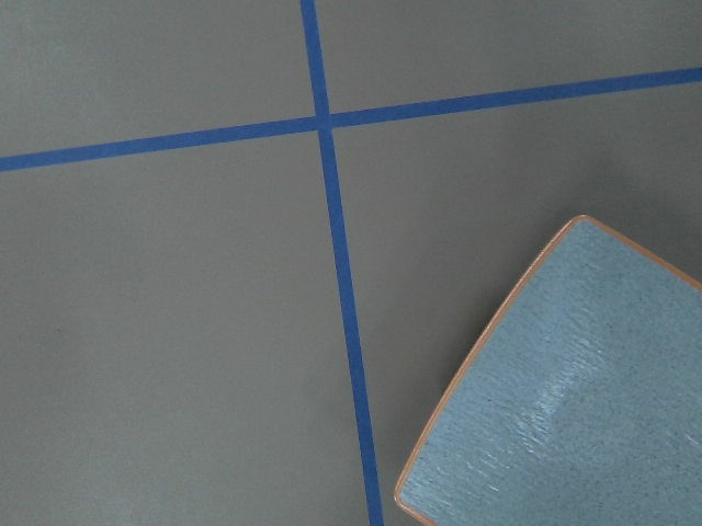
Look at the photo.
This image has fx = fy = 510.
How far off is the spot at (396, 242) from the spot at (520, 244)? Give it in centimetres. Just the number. 8.6
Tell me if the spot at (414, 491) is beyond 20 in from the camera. No.
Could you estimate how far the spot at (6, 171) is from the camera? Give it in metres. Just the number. 0.353
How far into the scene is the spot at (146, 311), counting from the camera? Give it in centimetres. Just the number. 35.9
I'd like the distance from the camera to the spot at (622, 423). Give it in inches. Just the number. 12.2
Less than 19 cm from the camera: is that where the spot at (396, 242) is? No.
